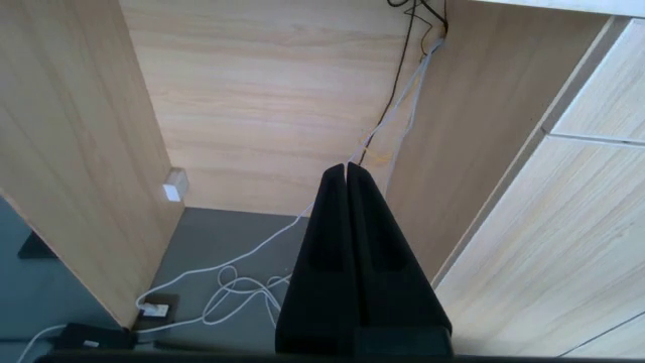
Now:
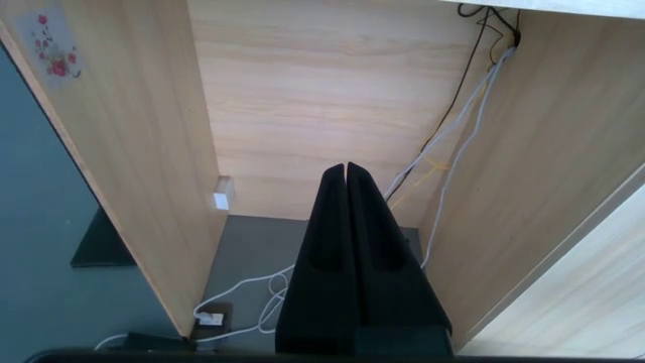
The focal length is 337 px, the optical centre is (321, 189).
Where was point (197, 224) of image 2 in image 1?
[139, 214]
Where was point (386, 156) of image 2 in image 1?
[334, 149]
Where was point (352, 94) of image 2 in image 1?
[292, 85]
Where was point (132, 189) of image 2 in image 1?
[40, 175]
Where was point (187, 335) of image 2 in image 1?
[129, 326]
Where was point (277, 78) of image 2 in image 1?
[215, 68]
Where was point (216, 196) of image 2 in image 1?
[166, 188]
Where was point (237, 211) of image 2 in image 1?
[191, 203]
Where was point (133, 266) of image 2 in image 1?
hidden
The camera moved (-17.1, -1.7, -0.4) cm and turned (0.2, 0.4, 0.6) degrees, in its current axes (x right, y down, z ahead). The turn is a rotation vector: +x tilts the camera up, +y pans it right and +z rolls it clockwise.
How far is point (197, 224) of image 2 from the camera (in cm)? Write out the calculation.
In image 1: (139, 214)
Lens distortion: small
With the camera's turn undone = (139, 214) rotated by (-0.2, -0.4, -0.6) degrees = (136, 217)
Parallax in x = 136 − 197 = -61 px
Pixels from centre = 136 − 321 = -185 px
Depth = (focal length × move right − pixels from centre × move ahead) ÷ parallax = (337 × (-17.1) − (-185) × (-0.4)) ÷ (-61) = (-5762.7 − 74) ÷ (-61) = -5836.7 ÷ (-61) = 95.7 cm
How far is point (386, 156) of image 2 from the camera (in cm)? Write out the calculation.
In image 1: (334, 149)
Lens distortion: small
With the camera's turn undone = (334, 149) rotated by (-0.2, -0.4, -0.6) degrees = (331, 150)
Parallax in x = 331 − 386 = -55 px
Pixels from centre = 331 − 321 = 10 px
Depth = (focal length × move right − pixels from centre × move ahead) ÷ parallax = (337 × (-17.1) − 10 × (-0.4)) ÷ (-55) = (-5762.7 − (-4)) ÷ (-55) = -5758.7 ÷ (-55) = 104.7 cm
